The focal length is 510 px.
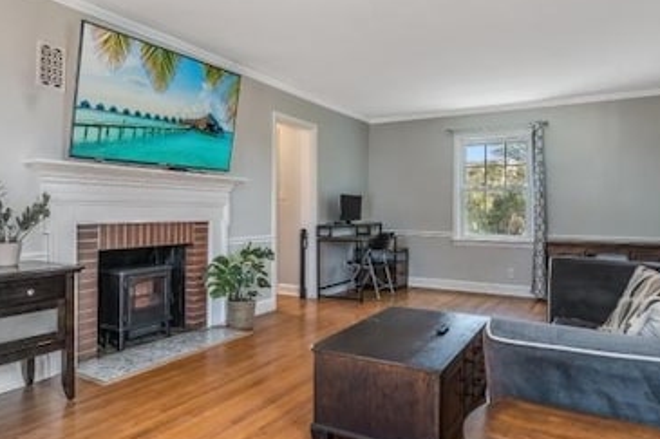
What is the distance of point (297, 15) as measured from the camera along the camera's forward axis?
3.60 metres

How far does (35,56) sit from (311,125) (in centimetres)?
342

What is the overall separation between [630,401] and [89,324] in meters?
3.31

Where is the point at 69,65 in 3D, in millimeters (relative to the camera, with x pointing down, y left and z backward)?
(-1011, 1718, -3310)

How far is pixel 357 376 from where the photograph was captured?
228cm

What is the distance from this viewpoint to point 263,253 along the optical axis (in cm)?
468

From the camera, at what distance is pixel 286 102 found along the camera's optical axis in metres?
5.62

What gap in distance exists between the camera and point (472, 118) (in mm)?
6784

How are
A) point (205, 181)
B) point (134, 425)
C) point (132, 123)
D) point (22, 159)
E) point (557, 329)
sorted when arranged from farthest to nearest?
point (205, 181) > point (132, 123) > point (22, 159) > point (134, 425) > point (557, 329)

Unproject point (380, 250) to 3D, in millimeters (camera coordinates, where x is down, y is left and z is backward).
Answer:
(403, -649, -6656)

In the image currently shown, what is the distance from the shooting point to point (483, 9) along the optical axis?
11.5 ft

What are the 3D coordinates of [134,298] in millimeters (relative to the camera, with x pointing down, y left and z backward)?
(592, 1456, -3723)

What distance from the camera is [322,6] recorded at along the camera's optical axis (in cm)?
344

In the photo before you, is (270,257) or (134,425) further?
(270,257)

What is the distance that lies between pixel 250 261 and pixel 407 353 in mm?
2534

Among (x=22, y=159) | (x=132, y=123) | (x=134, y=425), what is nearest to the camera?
(x=134, y=425)

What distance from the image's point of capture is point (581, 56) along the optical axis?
4.59 metres

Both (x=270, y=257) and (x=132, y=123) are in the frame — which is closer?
(x=132, y=123)

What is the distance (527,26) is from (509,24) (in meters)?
0.15

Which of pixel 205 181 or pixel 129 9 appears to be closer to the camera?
pixel 129 9

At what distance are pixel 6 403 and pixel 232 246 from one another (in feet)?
7.80

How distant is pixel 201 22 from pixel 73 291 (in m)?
2.11

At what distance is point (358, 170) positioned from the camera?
7.28 metres
